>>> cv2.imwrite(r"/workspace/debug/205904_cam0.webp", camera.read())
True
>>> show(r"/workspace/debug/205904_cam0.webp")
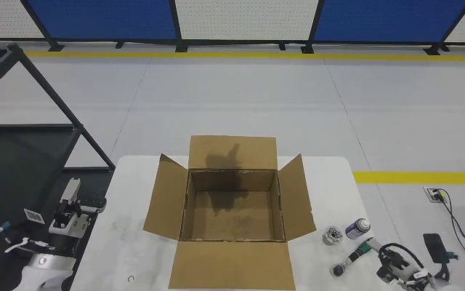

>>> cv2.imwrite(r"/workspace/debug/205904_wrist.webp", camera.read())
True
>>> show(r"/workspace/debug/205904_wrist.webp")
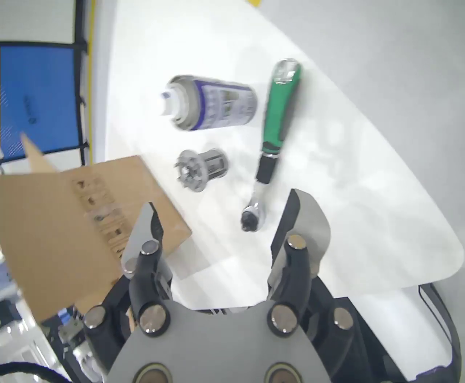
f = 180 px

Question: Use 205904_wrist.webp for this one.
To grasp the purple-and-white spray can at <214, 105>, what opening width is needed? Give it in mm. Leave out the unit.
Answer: 44

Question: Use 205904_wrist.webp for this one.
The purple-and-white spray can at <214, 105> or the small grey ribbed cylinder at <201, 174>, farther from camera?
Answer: small grey ribbed cylinder

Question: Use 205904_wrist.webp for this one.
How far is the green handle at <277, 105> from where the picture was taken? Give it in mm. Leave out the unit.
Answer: 170

